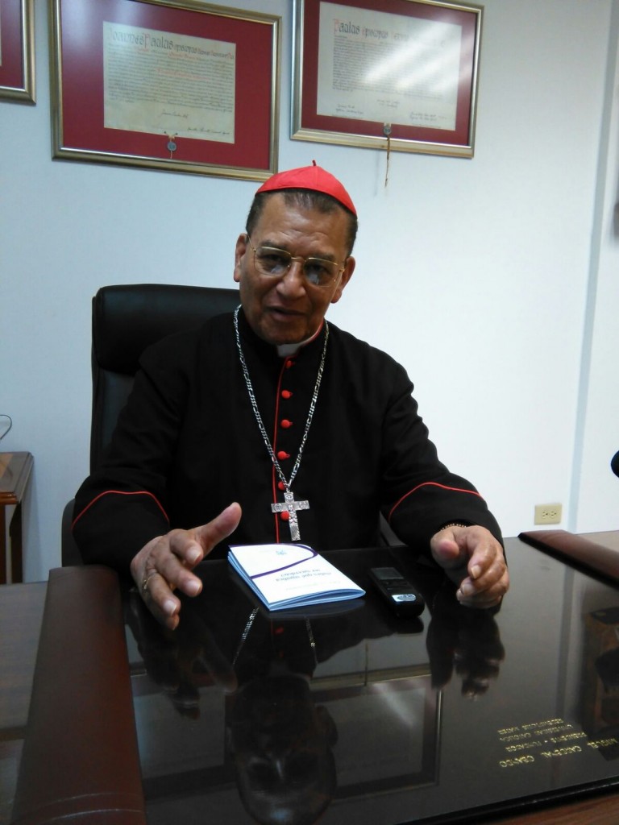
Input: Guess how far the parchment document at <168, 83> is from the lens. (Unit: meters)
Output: 2.001m.
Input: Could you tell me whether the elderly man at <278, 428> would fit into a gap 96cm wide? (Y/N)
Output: Y.
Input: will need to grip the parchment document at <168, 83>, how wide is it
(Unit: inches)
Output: 11.8in.
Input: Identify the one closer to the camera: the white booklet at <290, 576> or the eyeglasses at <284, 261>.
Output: The white booklet.
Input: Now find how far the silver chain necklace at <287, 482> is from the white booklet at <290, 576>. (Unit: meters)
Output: 0.350m.
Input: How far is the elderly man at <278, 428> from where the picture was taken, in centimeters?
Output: 148.0cm.
